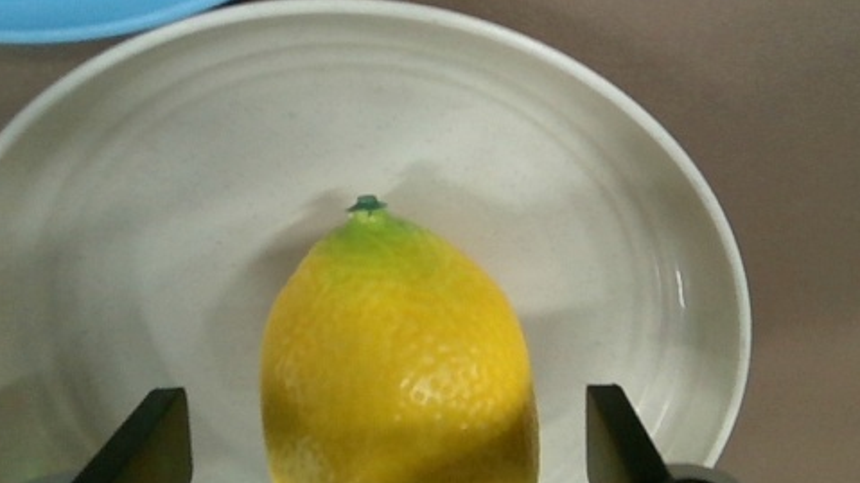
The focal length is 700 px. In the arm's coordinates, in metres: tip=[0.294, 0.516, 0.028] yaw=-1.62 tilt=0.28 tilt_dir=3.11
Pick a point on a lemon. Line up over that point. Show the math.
Lemon: at (397, 404)
Going straight down, the gripper lands at: (389, 397)
Gap right in the image ≈ 0.004 m
Gap up in the image ≈ 0.025 m
Image right, in the arm's axes = (cos(yaw), sin(yaw)) = (cos(-1.62), sin(-1.62)) = (-0.049, -0.999)
Image up, in the arm's axes = (-sin(yaw), cos(yaw)) = (0.999, -0.049)
Move = gap right × image right + gap up × image up = 0.004 × (-0.049, -0.999) + 0.025 × (0.999, -0.049) = (0.025, -0.005) m
Target = tip + move = (0.294, 0.516) + (0.025, -0.005) = (0.319, 0.511) m
Length of the move = √(0.025² + (-0.005)²) = 0.025 m
Already lined up (within 0.02 m)? 0.025 ≥ 0.02, so no
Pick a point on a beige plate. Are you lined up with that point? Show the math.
Beige plate: at (90, 196)
Going straight down, the gripper lands at: (389, 397)
Gap right in the image ≈ -0.068 m
Gap up in the image ≈ 0.047 m
Image right, in the arm's axes = (cos(yaw), sin(yaw)) = (cos(-1.62), sin(-1.62)) = (-0.049, -0.999)
Image up, in the arm's axes = (-sin(yaw), cos(yaw)) = (0.999, -0.049)
Move = gap right × image right + gap up × image up = -0.068 × (-0.049, -0.999) + 0.047 × (0.999, -0.049) = (0.050, 0.066) m
Target = tip + move = (0.294, 0.516) + (0.050, 0.066) = (0.344, 0.582) m
Length of the move = √(0.050² + 0.066²) = 0.083 m
Lined up (within 0.02 m)? 0.083 ≥ 0.02, so no
